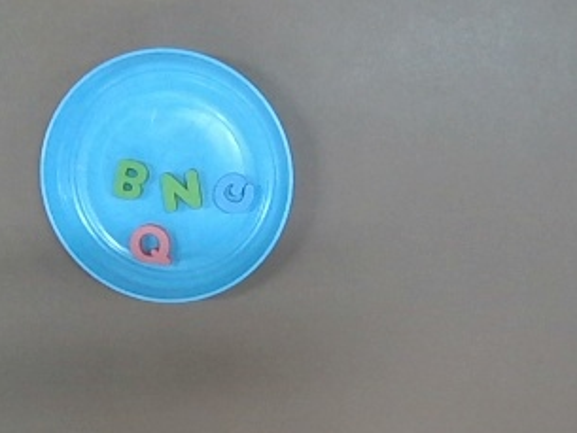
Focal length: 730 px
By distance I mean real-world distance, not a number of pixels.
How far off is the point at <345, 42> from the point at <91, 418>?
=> 38.2 cm
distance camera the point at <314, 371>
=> 61.3 cm
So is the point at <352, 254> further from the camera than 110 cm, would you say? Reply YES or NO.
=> NO
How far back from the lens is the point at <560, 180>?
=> 58.7 cm
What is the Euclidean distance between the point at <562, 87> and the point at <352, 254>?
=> 21.1 cm
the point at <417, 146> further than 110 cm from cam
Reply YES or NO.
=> NO
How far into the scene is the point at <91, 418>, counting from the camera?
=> 62.8 cm
